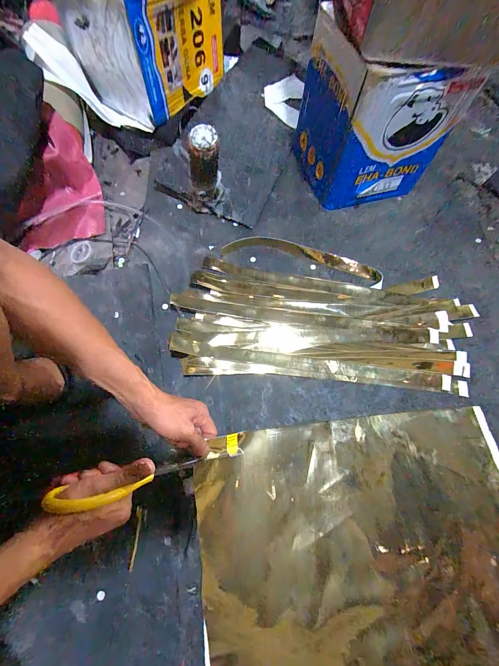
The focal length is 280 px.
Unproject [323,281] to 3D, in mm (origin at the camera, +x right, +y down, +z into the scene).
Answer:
(154, -108, 575)

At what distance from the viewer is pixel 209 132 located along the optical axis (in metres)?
0.46

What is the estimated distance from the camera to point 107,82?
0.66 m

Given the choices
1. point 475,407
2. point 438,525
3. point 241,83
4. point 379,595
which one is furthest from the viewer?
point 241,83

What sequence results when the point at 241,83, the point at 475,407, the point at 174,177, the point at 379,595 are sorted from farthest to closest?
the point at 241,83, the point at 174,177, the point at 475,407, the point at 379,595

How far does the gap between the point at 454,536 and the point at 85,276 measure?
770 millimetres

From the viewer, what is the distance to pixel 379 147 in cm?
52.2

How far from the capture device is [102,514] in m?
0.31

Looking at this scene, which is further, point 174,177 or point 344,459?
point 174,177

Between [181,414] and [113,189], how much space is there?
0.60 m

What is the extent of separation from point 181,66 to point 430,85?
557mm

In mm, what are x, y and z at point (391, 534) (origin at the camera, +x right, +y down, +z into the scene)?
(219, 309, 424)

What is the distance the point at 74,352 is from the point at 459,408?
613mm

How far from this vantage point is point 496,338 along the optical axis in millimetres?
522

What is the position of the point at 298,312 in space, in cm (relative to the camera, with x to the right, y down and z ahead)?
(9.7, -4.0, 54.7)

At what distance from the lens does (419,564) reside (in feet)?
1.34

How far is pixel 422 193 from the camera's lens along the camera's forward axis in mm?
645

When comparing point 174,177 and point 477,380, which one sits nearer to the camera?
point 477,380

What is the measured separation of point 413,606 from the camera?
0.39 meters

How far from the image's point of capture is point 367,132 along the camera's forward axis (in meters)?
0.50

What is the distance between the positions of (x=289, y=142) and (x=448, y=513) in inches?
31.27

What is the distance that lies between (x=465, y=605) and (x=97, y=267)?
814 millimetres
